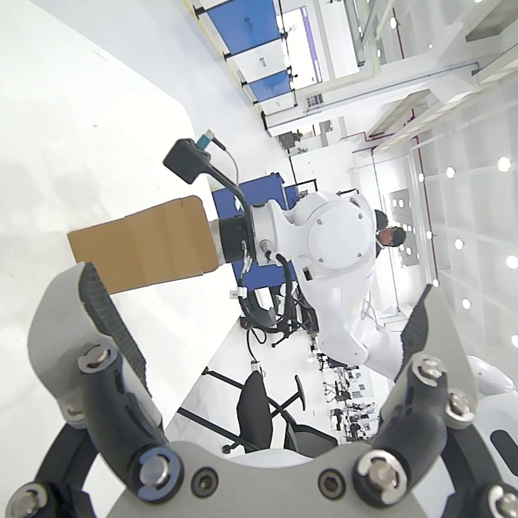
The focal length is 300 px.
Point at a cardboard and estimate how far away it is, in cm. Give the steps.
Pixel: (164, 242)
Opposite edges: (133, 214), (154, 283)
Size in pixels = sqrt((154 - 133)**2 + (283 - 214)**2) = 72 px
Physical size ~ 7.5 cm
Depth = focal length * physical size / size in pixels = 300 * 7.5 / 72 = 31.2 cm
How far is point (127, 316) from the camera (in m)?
0.411
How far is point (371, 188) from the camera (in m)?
6.940
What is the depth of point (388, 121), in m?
6.814
